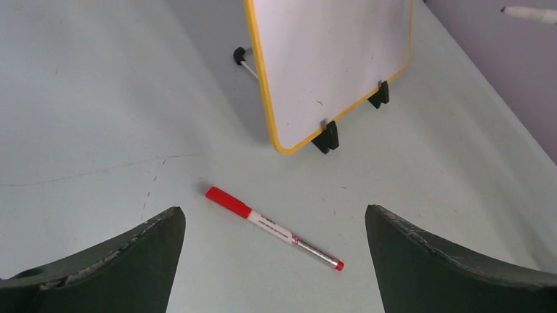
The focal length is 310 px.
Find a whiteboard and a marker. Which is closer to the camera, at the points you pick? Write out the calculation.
Whiteboard: pixel (332, 43), depth ≈ 33.3 cm
Marker: pixel (217, 195), depth ≈ 27.1 cm
Depths: 27.1 < 33.3
Answer: marker
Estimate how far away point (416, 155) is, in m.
0.442
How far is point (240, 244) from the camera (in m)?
0.267
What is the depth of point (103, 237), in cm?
22.7
